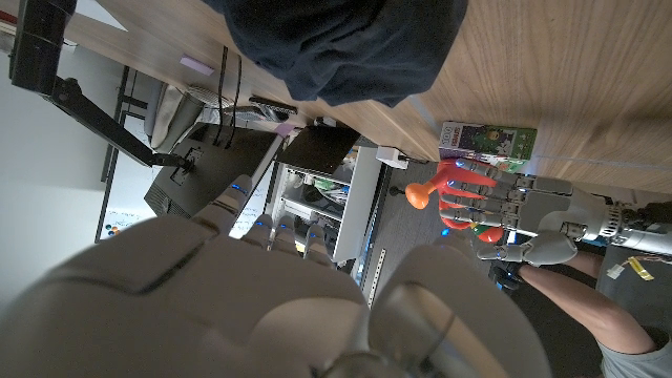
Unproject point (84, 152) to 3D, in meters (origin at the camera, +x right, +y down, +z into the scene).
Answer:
(-1.574, -0.247, 1.483)

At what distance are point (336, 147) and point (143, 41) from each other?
0.561 m

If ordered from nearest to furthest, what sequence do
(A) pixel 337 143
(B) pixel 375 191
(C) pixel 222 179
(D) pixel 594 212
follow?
(D) pixel 594 212 → (C) pixel 222 179 → (A) pixel 337 143 → (B) pixel 375 191

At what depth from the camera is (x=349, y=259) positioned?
220.1cm

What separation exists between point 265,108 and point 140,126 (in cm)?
118.5

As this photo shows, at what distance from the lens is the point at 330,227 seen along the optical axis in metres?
2.280

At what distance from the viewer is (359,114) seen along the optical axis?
0.579 meters

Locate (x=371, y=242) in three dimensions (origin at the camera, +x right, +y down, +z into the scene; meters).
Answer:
(0.393, 0.434, 2.302)

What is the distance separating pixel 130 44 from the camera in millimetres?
609

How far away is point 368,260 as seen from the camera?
2.323 meters

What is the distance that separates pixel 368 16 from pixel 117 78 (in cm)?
193.0

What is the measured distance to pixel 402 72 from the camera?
183 mm

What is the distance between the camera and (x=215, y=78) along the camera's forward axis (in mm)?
685

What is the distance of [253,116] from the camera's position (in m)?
0.981

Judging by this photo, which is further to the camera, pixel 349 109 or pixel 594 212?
pixel 349 109

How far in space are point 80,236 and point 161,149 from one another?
3.073ft

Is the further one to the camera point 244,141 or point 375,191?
point 375,191

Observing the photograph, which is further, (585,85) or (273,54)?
(585,85)

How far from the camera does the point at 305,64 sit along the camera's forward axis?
0.183m

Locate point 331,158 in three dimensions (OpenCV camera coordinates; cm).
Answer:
(-0.1, -11.4, 78.0)

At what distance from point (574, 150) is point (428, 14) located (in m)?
0.514

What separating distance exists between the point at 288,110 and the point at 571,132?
2.244 feet

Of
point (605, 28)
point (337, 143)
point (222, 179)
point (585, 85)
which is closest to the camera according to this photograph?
point (605, 28)
